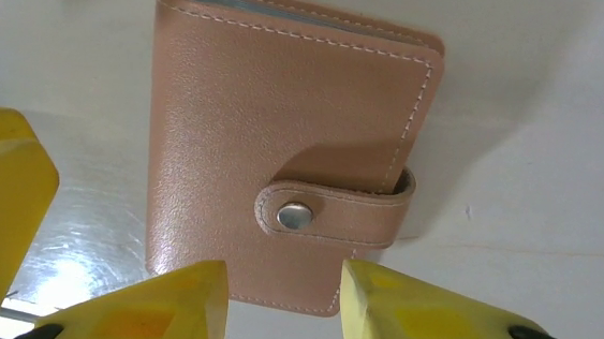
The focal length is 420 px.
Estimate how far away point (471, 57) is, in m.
0.11
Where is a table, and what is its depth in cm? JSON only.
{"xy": [88, 249], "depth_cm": 18.5}
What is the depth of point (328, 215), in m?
0.12
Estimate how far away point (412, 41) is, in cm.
10.6
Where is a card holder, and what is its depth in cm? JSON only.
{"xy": [292, 153], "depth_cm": 11.5}
